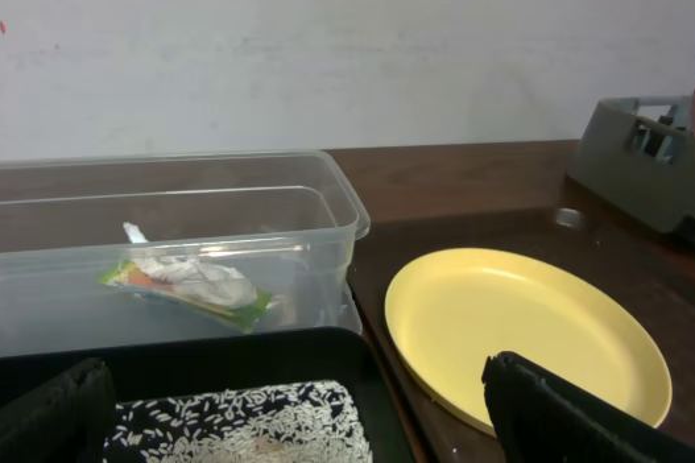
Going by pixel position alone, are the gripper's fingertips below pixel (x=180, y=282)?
Yes.
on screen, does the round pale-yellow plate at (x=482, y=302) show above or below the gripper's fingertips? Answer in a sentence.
In the 2D image, the round pale-yellow plate at (x=482, y=302) is above the gripper's fingertips.
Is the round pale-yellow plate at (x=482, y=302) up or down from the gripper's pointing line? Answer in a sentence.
Shift down.
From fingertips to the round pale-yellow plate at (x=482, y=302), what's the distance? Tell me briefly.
Something like 0.297 metres.
